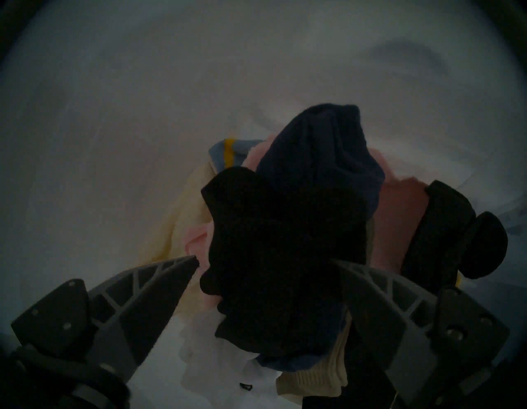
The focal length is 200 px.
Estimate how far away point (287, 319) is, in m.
0.10
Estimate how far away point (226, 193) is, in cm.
10.9
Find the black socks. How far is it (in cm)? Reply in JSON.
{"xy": [270, 243], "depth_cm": 10.2}
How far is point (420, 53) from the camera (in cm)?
23.7
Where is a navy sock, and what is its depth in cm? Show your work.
Position in the image: (327, 148)
Endpoints: (278, 134), (381, 169)
Size in pixels = sqrt((381 - 278)^2 + (169 - 134)^2) = 109 px
True size ≈ 7.2 cm
Distance = focal length * true size / size in pixels = 200 * 7.2 / 109 = 13.2 cm
